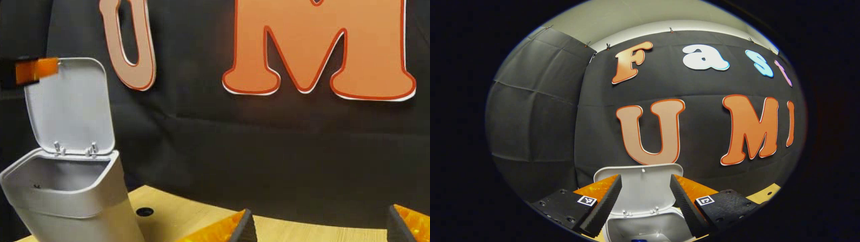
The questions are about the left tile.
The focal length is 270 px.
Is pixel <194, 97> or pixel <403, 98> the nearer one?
pixel <403, 98>
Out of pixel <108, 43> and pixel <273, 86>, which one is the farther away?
pixel <108, 43>
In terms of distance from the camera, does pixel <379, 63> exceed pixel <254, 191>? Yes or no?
no
